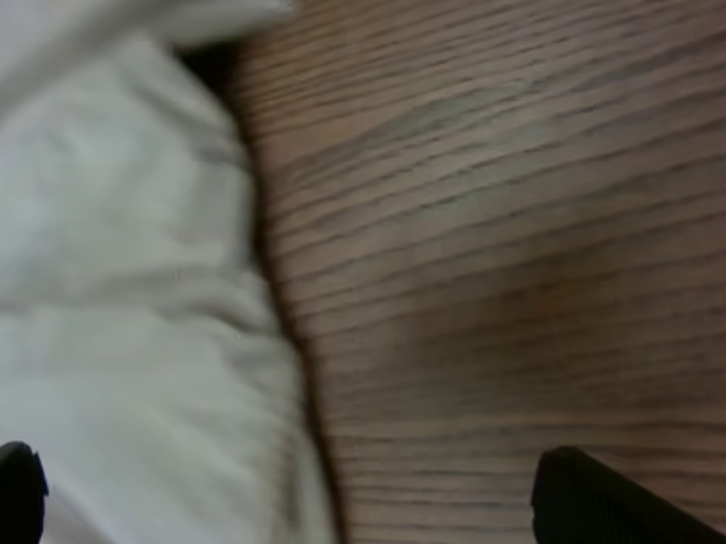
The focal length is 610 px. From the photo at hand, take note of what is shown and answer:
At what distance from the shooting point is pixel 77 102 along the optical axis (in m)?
0.26

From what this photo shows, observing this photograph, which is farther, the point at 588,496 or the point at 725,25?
the point at 725,25

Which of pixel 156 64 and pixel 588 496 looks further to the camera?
pixel 156 64

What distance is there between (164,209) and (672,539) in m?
0.23

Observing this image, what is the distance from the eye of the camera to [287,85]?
243mm

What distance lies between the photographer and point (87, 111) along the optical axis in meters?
0.26

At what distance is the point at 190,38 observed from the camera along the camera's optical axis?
250 millimetres

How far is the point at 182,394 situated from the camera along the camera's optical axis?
268 millimetres

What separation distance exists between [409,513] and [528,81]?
0.17m

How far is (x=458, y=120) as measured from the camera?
0.754 feet

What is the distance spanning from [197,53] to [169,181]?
5.6 centimetres

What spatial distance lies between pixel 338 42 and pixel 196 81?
64 millimetres

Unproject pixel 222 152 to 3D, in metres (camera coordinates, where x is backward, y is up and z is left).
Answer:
(-0.252, 0.050, 0.060)

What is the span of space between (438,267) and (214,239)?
9.5 centimetres

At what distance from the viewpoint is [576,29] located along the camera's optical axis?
0.22 m

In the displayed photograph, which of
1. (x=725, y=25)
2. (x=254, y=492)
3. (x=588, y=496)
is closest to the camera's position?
(x=588, y=496)

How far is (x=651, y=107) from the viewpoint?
215 mm

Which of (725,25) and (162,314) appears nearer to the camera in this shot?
(725,25)

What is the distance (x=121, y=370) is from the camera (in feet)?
0.90

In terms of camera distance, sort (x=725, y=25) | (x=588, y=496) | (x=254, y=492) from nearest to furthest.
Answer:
(x=588, y=496)
(x=725, y=25)
(x=254, y=492)

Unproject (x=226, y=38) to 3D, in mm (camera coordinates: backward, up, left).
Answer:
(-247, 98, 57)

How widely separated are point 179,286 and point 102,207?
0.05 metres

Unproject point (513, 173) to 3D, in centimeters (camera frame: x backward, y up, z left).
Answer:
(-22.8, 3.6, -5.3)
